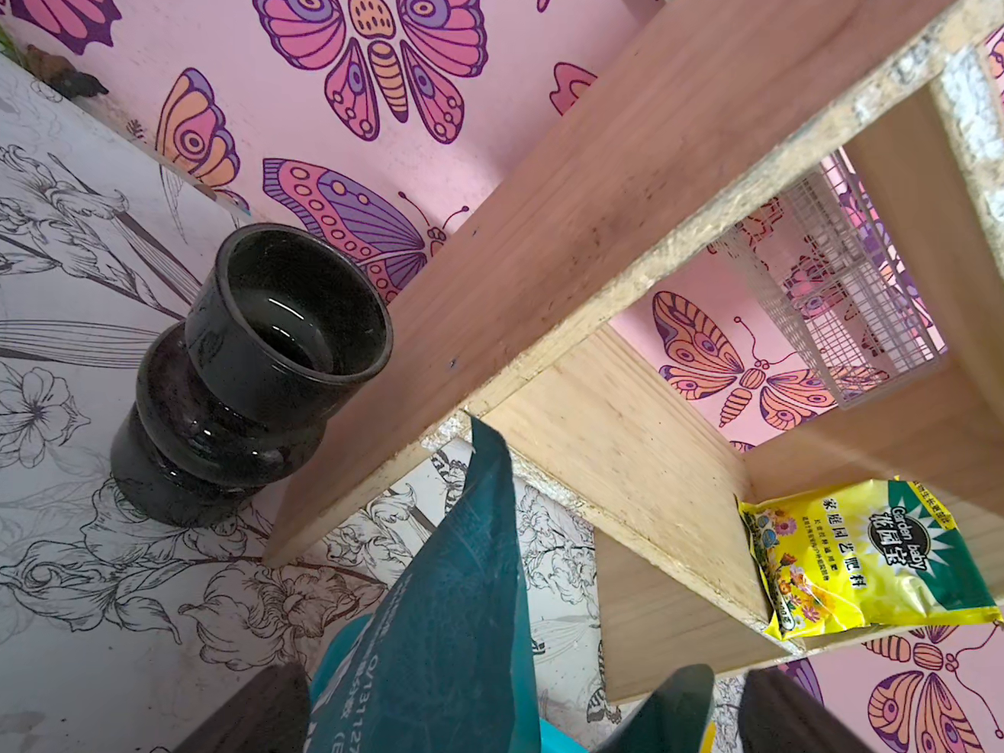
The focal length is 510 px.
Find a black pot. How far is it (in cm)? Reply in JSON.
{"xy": [237, 371], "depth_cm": 23.5}
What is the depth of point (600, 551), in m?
0.643
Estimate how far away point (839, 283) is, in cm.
59.4
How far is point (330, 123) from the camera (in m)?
0.469
